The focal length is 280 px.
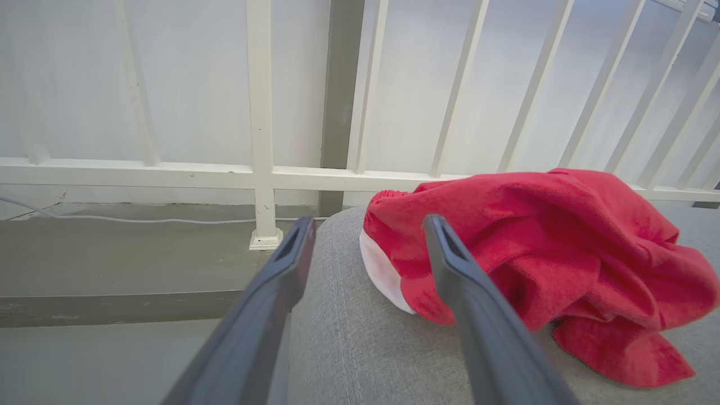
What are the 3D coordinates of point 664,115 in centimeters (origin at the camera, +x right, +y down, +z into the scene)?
(88.7, -25.6, 74.8)

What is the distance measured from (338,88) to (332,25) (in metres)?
0.135

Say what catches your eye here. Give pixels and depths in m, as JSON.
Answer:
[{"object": "white railing", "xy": [258, 113], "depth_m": 0.498}, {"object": "seat", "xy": [360, 349], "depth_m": 0.174}]

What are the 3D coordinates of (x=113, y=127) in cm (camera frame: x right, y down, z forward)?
(-61.9, -19.1, 67.2)

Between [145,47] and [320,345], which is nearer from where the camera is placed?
[320,345]

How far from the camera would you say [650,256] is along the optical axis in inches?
4.27

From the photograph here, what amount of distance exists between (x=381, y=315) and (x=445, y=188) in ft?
0.338

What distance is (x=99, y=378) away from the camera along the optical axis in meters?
0.409

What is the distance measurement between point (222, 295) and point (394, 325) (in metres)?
0.439

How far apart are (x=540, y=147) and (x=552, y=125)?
7.9 centimetres

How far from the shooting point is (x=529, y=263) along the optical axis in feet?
0.397

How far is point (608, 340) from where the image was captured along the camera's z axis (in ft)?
0.453

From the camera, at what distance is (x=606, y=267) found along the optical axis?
0.121 meters

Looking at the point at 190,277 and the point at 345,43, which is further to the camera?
the point at 345,43

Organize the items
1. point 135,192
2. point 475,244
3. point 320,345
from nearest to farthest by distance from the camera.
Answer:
point 475,244 < point 320,345 < point 135,192

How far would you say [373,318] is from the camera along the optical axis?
190mm

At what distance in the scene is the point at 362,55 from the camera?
668 millimetres

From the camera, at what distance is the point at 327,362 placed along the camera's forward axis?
183 millimetres
